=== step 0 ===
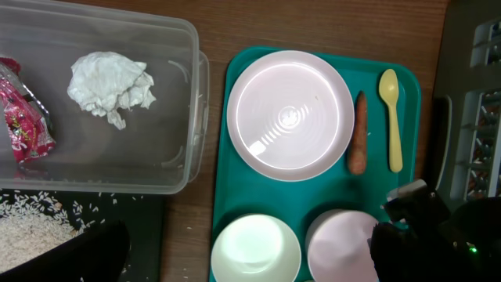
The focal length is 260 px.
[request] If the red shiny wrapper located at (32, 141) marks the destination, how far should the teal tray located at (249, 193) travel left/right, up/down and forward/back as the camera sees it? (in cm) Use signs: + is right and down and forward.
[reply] (-26.8, -7.7, -6.7)
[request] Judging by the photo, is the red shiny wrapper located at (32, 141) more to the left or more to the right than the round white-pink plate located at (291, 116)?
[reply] left
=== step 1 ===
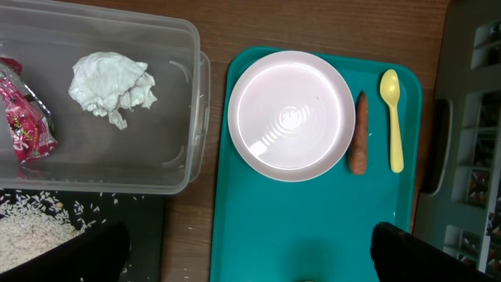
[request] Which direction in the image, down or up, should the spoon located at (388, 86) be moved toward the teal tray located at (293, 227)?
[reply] down
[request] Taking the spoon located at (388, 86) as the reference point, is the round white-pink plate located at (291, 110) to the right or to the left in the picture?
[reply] left
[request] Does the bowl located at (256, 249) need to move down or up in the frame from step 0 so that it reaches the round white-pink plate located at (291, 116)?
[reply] up
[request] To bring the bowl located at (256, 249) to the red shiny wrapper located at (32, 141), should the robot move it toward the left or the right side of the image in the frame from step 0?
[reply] left
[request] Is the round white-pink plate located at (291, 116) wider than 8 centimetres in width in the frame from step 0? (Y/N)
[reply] Y.
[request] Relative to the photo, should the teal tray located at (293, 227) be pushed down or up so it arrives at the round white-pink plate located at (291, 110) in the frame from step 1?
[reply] up
